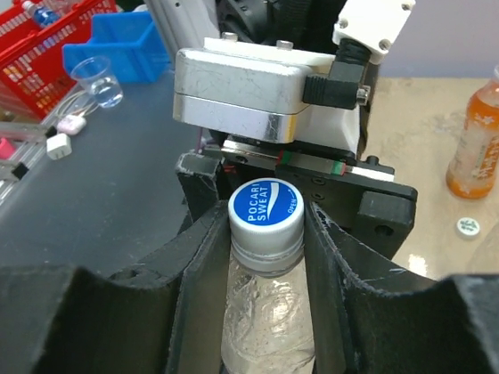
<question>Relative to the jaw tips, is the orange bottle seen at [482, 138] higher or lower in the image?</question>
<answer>Higher.</answer>
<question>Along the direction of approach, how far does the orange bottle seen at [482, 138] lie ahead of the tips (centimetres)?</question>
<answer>21.6 cm.</answer>
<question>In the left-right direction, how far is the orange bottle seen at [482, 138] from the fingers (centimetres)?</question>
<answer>Right by 26.0 cm.</answer>
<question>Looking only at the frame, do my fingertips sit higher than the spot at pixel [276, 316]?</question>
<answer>Yes.</answer>
